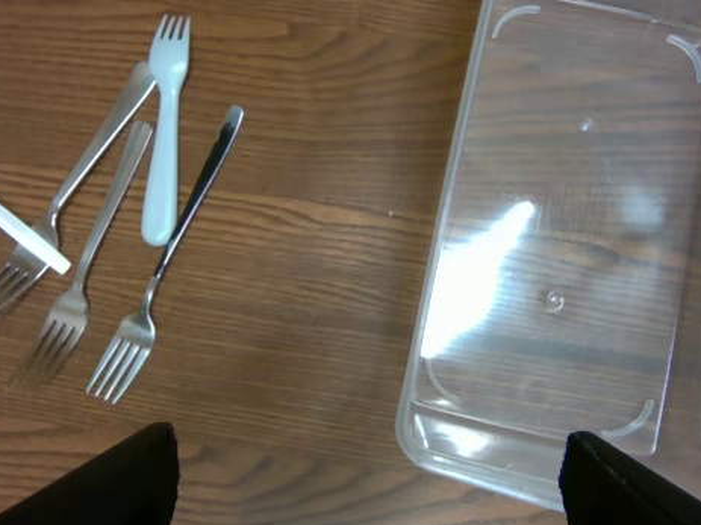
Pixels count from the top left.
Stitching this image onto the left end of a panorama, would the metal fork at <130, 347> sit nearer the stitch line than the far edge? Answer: no
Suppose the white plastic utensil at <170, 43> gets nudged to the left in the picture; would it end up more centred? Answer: no
